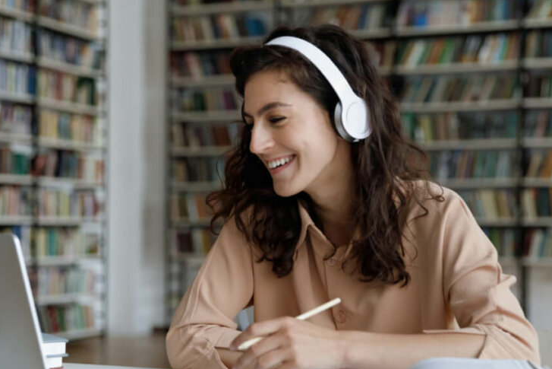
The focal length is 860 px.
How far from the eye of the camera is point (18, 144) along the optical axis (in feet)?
18.6

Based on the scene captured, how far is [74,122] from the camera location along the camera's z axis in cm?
618

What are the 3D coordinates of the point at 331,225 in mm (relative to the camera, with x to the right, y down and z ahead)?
(105, 78, 1639)

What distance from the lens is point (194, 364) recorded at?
52.5 inches

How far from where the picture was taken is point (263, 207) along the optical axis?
1614 mm

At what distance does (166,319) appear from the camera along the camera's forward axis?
270 inches

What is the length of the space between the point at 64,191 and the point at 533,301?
341cm

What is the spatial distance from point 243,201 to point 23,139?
14.2 feet

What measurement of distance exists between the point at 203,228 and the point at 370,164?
536 centimetres

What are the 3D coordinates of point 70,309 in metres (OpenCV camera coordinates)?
(-1.44, 0.88, 6.06)

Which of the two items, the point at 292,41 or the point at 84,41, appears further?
the point at 84,41

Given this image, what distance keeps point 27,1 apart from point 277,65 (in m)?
4.60

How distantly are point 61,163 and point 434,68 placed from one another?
270 cm

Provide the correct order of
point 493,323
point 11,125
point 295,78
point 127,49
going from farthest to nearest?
point 127,49, point 11,125, point 295,78, point 493,323

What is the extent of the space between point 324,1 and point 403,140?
5.03m

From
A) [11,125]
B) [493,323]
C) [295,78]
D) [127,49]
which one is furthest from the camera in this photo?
[127,49]

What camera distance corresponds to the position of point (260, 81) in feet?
5.03

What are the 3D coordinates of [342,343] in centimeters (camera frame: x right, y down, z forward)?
(8, 20, 110)

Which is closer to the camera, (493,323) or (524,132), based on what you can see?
(493,323)

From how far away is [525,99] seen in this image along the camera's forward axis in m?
5.97

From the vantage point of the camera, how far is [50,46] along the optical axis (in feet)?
19.5

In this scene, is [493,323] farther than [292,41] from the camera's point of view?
No

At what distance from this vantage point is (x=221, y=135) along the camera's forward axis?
674 centimetres
